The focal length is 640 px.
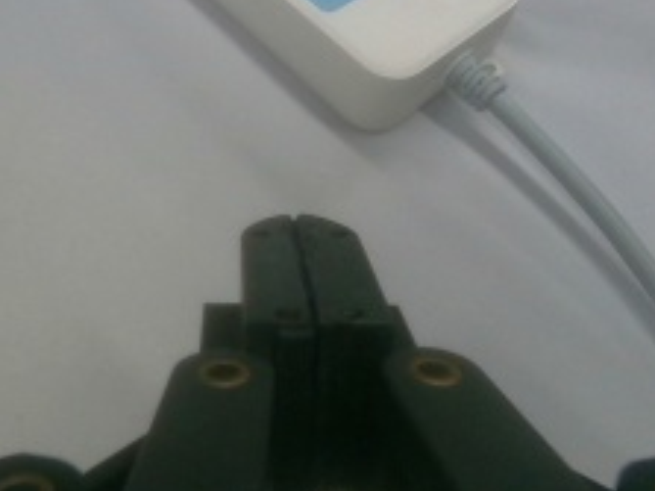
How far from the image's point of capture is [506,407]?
70 millimetres

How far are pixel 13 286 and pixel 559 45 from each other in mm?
214

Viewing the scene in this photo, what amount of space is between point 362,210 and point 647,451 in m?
0.103

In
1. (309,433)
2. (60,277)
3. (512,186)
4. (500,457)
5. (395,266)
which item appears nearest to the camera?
(500,457)

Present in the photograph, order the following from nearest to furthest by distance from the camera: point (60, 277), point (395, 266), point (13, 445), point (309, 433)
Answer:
1. point (309, 433)
2. point (13, 445)
3. point (60, 277)
4. point (395, 266)

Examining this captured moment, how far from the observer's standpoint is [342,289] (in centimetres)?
9.2

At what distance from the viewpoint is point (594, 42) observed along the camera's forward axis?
0.258 metres

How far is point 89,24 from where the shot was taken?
0.716 ft

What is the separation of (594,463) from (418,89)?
119 millimetres

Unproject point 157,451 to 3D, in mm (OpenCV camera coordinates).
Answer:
(-16, 20, 60)

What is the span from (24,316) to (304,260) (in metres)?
0.106

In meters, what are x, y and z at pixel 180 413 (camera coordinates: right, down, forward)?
(-0.015, 0.017, 0.066)

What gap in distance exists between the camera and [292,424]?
0.273 ft

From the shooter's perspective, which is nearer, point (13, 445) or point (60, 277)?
point (13, 445)

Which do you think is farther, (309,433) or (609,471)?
(609,471)

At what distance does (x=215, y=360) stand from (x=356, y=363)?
1.9 centimetres

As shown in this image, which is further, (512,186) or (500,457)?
(512,186)

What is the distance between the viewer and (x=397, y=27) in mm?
203

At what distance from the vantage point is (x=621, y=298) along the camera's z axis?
210mm

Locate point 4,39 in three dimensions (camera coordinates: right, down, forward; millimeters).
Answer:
(-114, -73, 209)

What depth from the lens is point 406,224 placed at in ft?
0.679

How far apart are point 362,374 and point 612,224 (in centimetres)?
14.9

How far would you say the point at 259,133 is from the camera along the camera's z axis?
212 mm
